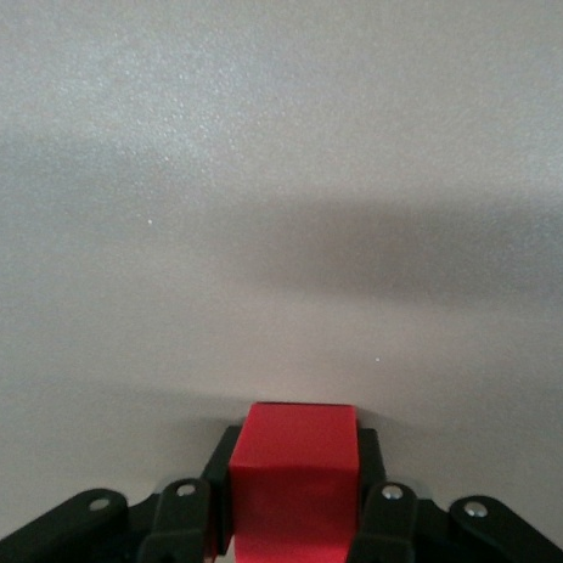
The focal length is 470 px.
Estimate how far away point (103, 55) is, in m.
0.133
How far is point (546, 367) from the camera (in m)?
0.150
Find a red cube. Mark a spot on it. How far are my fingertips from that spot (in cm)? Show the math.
Where the fingertips would meet: at (299, 475), depth ≈ 16.4 cm
Red cube: at (294, 459), depth ≈ 13.0 cm
Ahead = object depth - fingertip depth = 13.0 - 16.4 = -3.4 cm
Right of the fingertips ≈ 0.1 cm
Down from the fingertips ≈ -1.7 cm
Straight-line distance = √(ahead² + right² + down²) = √((-3.4)² + 0.1² + (-1.7)²) = 3.8 cm
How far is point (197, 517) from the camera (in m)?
0.106
